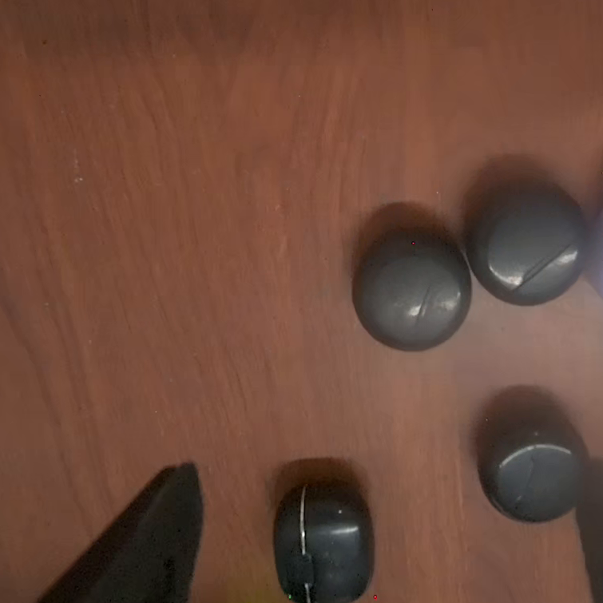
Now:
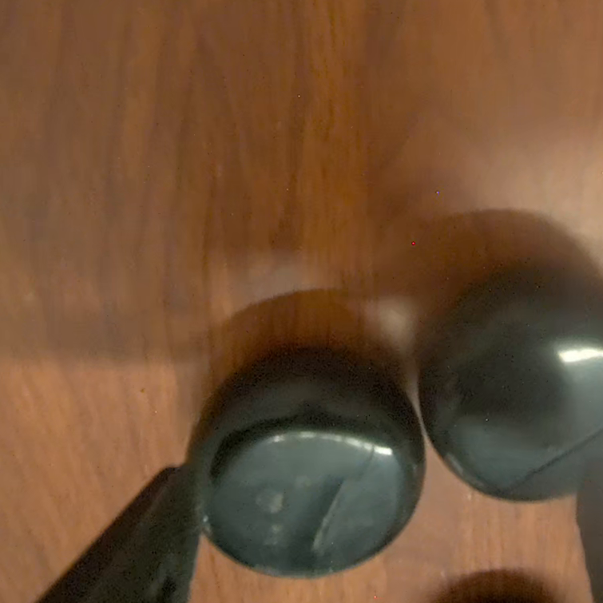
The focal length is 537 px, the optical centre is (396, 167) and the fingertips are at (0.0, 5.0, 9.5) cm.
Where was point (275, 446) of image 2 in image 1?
[393, 267]
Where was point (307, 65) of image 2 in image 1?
[406, 88]
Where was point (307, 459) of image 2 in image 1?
[409, 273]
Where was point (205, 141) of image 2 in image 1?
[361, 125]
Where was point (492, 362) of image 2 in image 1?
[500, 222]
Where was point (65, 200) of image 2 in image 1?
[299, 157]
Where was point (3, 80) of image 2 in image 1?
[278, 102]
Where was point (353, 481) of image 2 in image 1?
[433, 283]
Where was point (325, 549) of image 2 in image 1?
[422, 326]
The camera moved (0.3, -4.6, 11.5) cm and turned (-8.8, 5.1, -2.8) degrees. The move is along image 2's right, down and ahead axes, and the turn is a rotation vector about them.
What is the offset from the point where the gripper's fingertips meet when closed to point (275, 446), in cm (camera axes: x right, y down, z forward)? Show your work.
Same point in image 1: (393, 267)
Lens distortion: small
Corrected for the turn = (393, 267) rotated by (8.8, -5.1, 2.8) degrees = (343, 182)
Shift in y = 182 - 446 = -264 px
Pixels from centre = 182 - 167 = 15 px
Depth = (focal length × move down - pixels from centre × move ahead) / shift = (537 × (-4.6) - 15 × 11.5) / (-264) = (-2470.2 - 172.5) / (-264) = -2642.7 / (-264) = 10.0 cm
Right of the camera ≈ -2.2 cm
Down from the camera ≈ 4.9 cm
From the fingertips = (right, down, depth) - fingertips = (-2.2, 4.9, 10.0) - (0.0, 5.0, 9.5) = (-2.2, -0.1, 0.5) cm
Would closing now pinch that exact spot? maybe
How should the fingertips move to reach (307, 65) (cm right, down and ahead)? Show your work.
Same point in image 1: (406, 88)
Lens distortion: small, but non-square pixels can throw off triangulation
Depth by eye ≈ 9.7 cm
Right of the camera ≈ -1.6 cm
Down from the camera ≈ -1.7 cm
From the fingertips = (right, down, depth) - fingertips = (-1.6, -1.7, 9.7) - (0.0, 5.0, 9.5) = (-1.6, -6.7, 0.2) cm
Would closing now pinch that exact spot? no
